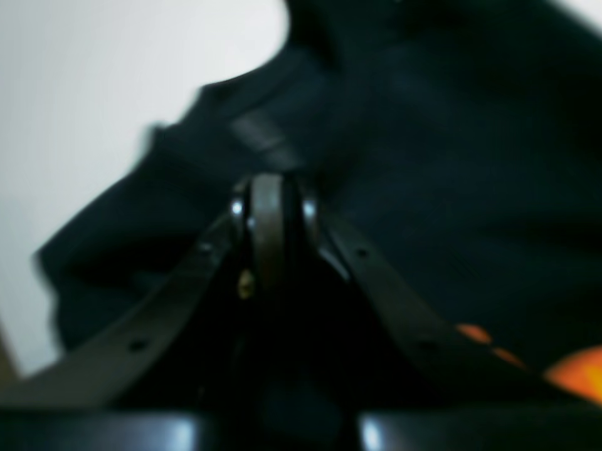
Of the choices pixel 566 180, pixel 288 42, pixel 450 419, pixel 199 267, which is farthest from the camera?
pixel 288 42

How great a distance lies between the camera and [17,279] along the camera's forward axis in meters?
0.199

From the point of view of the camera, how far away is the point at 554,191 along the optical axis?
160 mm

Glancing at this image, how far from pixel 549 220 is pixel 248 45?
0.646 feet

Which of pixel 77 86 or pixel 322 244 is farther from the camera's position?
pixel 77 86

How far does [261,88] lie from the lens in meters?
0.208

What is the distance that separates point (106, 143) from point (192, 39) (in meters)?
0.094

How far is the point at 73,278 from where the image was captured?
0.177 metres

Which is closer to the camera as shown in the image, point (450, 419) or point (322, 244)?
point (450, 419)

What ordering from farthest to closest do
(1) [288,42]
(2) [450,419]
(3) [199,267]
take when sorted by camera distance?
1. (1) [288,42]
2. (3) [199,267]
3. (2) [450,419]

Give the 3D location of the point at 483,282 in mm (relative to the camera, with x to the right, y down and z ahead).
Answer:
(73, 23, 142)

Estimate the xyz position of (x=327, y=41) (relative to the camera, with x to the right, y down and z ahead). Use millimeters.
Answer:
(15, -112, 208)

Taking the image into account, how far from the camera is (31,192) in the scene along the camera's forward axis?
21.7 centimetres

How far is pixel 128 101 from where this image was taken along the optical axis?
0.746 ft

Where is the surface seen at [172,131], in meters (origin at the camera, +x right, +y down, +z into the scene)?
(-0.079, -0.058, 0.208)

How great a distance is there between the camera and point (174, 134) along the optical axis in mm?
207

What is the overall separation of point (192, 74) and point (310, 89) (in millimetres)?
84

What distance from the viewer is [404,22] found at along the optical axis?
0.662ft

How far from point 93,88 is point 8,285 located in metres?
0.142

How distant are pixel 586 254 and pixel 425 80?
4.37 inches

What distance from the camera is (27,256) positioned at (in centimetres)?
20.2

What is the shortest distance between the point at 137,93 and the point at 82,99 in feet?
0.142

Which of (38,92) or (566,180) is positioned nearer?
(566,180)
